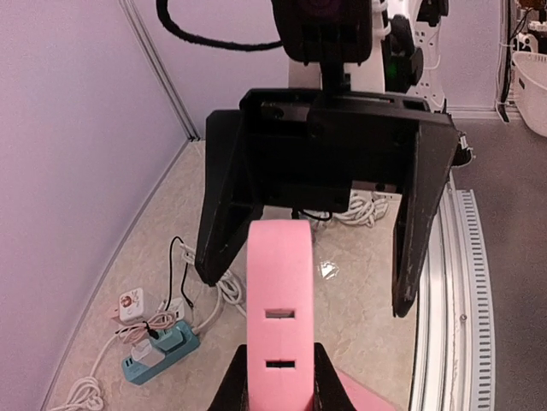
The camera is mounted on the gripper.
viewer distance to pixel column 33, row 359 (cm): 47.1
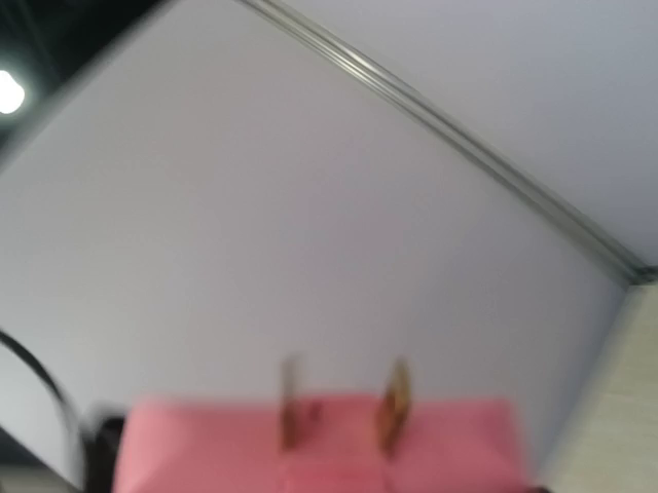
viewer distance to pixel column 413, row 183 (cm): 80.4
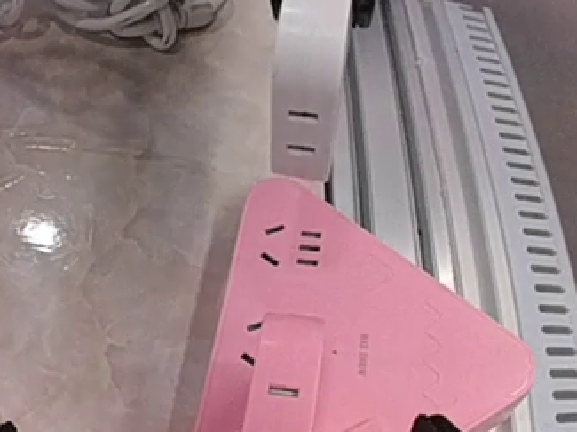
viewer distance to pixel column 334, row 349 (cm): 21.4
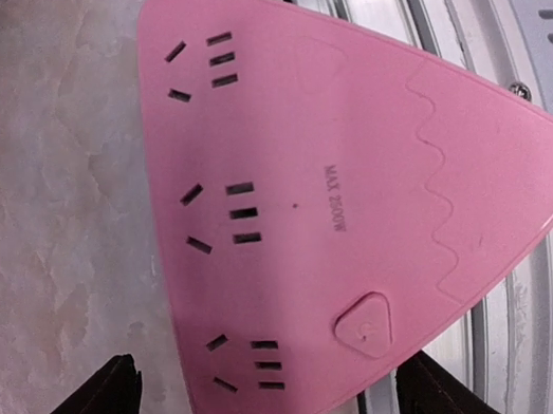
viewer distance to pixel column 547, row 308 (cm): 11.6
